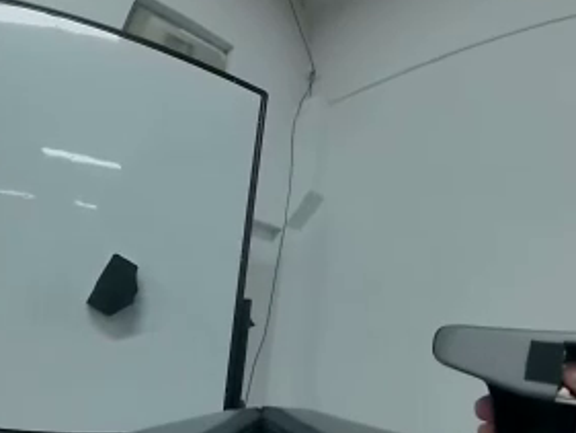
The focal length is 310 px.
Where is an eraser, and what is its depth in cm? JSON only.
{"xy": [115, 282], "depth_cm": 53.5}
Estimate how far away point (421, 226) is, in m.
1.04
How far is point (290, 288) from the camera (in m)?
1.40
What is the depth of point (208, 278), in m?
0.68
